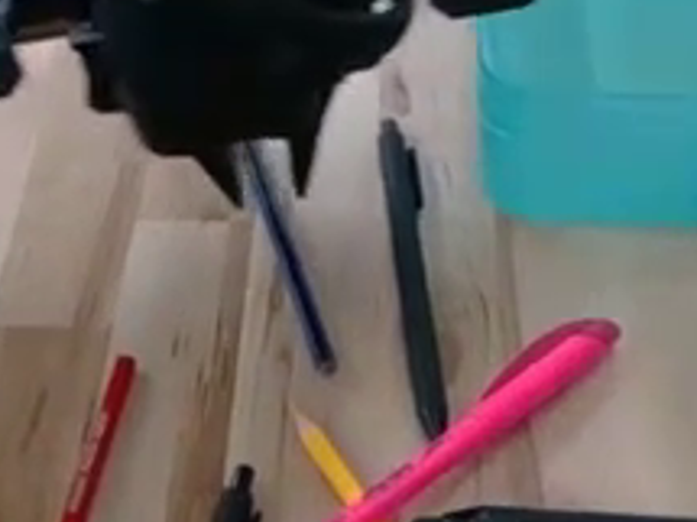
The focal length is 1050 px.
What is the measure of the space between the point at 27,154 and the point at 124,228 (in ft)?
0.19

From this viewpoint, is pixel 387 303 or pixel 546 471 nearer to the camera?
pixel 546 471

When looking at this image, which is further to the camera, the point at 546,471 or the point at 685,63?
the point at 685,63

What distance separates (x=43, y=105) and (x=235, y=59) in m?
0.17

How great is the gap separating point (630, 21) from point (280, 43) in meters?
0.23

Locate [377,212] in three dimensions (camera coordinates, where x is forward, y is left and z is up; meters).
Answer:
(0.394, -0.011, 0.017)

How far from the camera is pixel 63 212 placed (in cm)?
39.6

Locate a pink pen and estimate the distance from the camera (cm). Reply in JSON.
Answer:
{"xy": [452, 449], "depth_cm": 31.6}

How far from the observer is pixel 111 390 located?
340 millimetres

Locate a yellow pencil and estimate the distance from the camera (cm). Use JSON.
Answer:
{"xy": [329, 468], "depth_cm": 32.0}

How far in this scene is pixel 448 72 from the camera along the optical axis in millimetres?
443

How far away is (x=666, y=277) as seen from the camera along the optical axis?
0.37 meters

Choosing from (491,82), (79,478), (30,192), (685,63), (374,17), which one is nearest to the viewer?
(374,17)

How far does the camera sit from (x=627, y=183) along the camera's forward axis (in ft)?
1.20

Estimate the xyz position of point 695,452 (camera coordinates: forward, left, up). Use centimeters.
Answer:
(32.5, -11.0, -6.1)

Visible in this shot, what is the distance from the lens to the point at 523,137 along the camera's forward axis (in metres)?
0.35

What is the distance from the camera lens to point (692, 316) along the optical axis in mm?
360

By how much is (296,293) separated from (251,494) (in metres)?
0.08

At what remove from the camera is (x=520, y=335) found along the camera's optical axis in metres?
0.36

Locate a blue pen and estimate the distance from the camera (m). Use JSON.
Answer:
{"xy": [293, 264], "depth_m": 0.374}
